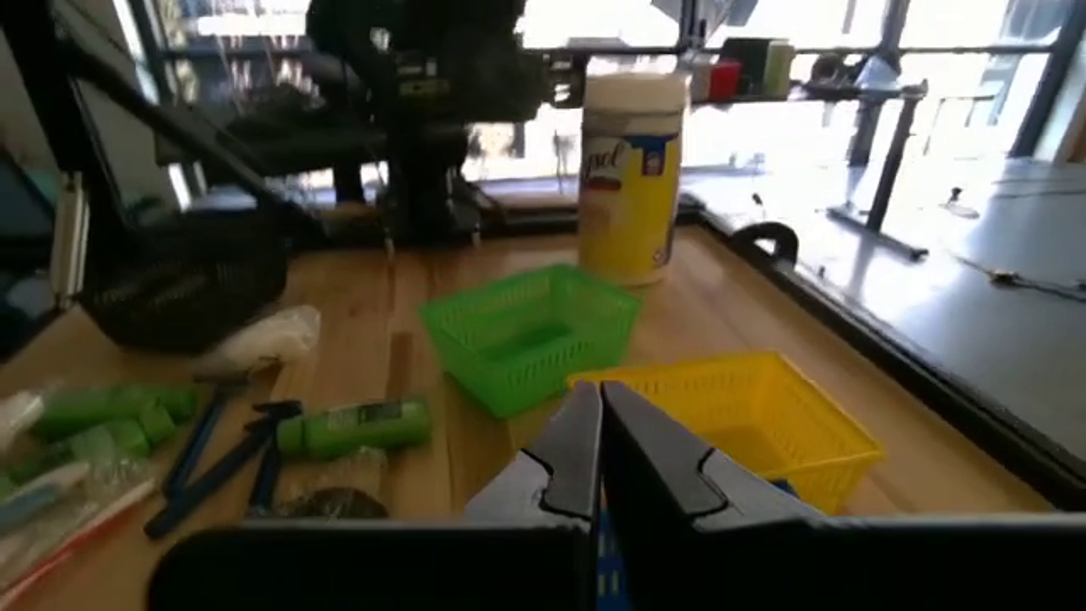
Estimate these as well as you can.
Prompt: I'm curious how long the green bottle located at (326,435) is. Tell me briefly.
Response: around 3.8 inches

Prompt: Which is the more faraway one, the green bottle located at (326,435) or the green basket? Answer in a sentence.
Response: The green basket lies farther out.

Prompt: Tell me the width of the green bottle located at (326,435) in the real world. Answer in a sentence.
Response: That'd be about 1.1 inches.

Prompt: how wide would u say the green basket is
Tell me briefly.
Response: The green basket: about 6.3 inches.

